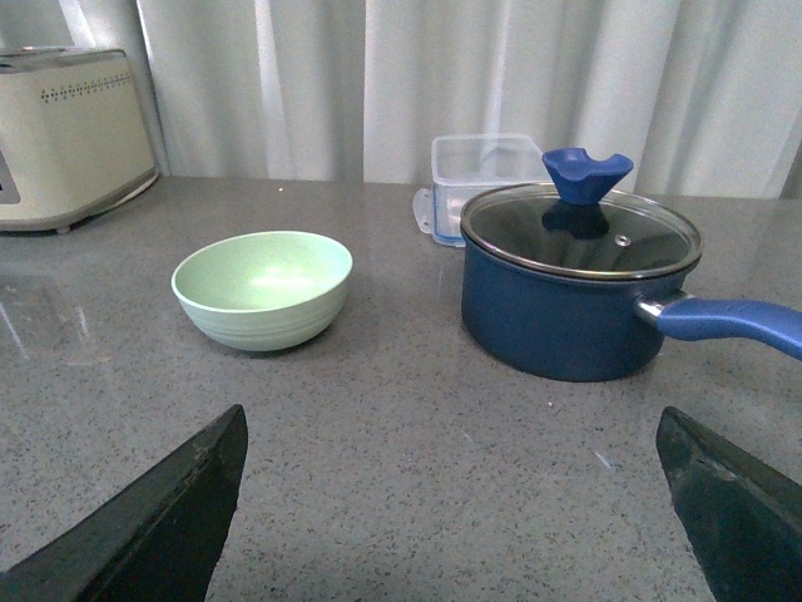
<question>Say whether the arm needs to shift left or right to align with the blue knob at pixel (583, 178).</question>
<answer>The blue knob at pixel (583, 178)? right.</answer>
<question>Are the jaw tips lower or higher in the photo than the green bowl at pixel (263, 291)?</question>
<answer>The jaw tips are lower in the photo.</answer>
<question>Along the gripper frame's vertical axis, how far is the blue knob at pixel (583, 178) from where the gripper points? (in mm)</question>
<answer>The gripper should go 23 mm down.</answer>
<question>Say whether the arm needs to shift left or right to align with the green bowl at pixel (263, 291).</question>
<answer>The green bowl at pixel (263, 291)? left.</answer>
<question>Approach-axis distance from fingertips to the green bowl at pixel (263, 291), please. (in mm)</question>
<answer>Roughly 314 mm ahead of the tips.</answer>
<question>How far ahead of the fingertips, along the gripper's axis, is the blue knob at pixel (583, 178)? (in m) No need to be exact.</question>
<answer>0.26 m in the pointing direction.</answer>
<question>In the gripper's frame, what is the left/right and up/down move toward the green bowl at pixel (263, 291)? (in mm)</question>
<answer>You'd move 132 mm left and 140 mm down.</answer>
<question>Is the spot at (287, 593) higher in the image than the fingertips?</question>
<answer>No.</answer>
